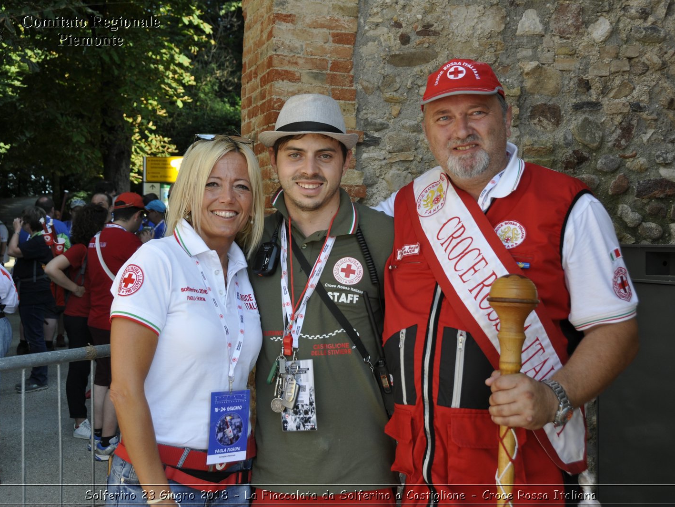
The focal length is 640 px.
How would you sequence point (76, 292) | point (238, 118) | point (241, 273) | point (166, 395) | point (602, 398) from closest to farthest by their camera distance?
point (166, 395) < point (241, 273) < point (602, 398) < point (76, 292) < point (238, 118)

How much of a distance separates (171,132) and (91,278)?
57.8 feet

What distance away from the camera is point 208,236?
7.76ft

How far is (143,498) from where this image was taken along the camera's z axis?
6.71ft

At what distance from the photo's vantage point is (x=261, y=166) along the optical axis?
13.3ft

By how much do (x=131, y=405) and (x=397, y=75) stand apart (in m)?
2.78

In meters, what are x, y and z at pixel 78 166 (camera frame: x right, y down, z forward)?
(-5.10, -1.71, 12.66)

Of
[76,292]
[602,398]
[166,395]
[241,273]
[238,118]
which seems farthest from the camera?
[238,118]

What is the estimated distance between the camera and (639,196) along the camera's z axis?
395 cm

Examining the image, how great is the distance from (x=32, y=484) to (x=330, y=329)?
3.11 m

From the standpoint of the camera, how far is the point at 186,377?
210 cm

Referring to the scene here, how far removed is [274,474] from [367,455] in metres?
0.34

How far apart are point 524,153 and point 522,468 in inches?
98.6

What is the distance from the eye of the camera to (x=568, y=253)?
6.89 ft

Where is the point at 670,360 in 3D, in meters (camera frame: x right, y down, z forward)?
(1.67, 0.54, 3.21)

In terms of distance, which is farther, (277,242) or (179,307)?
(277,242)

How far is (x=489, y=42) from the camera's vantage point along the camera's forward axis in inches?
158

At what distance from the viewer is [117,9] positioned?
11.2 metres

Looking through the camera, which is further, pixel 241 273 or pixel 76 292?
pixel 76 292

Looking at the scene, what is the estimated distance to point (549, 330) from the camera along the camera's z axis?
2092mm

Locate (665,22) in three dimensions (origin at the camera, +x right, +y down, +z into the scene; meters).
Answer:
(2.02, -1.42, 3.94)

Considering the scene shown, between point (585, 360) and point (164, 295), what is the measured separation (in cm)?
135

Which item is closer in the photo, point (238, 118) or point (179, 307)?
point (179, 307)
